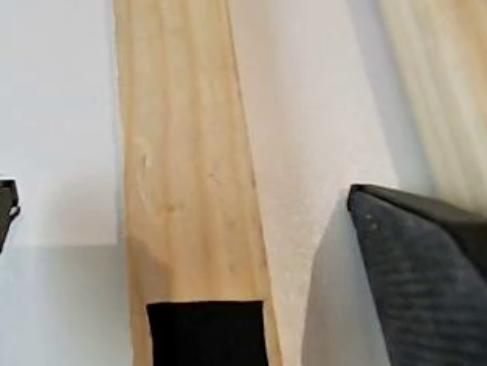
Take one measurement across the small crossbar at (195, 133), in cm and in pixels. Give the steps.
Real span ≈ 2.8 cm
Opposite edges: (119, 141), (249, 128)
Span in pixels = √((249 - 119)² + (141 - 128)²) = 131 px
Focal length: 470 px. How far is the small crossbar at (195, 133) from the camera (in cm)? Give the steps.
Distance = focal length × real span / span in pixels = 470 × 2.8 / 131 = 10.0 cm
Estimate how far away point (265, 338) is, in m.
0.085
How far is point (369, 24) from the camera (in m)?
0.116
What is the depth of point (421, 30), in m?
0.098
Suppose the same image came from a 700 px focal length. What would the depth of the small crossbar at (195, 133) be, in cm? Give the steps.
Distance = focal length × real span / span in pixels = 700 × 2.8 / 131 = 15.0 cm
